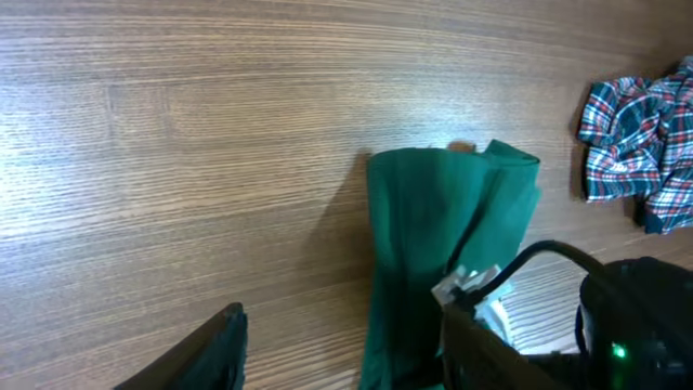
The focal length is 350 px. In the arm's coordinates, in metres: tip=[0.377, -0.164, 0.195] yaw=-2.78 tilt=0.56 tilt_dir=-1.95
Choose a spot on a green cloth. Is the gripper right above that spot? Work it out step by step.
Green cloth: pixel (448, 195)
Where the gripper would land: (246, 224)
Gap right in the picture ≈ 0.165 m
Gap up in the picture ≈ 0.023 m
Picture right, in the arm's axes = (cos(yaw), sin(yaw)) = (cos(-2.78), sin(-2.78)) = (-0.935, -0.354)
Picture up, in the arm's axes = (-sin(yaw), cos(yaw)) = (0.354, -0.935)
Move = gap right × picture right + gap up × picture up = 0.165 × (-0.935, -0.354) + 0.023 × (0.354, -0.935) = (-0.146, -0.080) m
Target = tip + move = (0.377, -0.164) + (-0.146, -0.080) = (0.231, -0.244) m
Length of the move = √((-0.146)² + (-0.080)²) = 0.166 m
Lined up (within 0.02 m)? 0.166 ≥ 0.02, so no
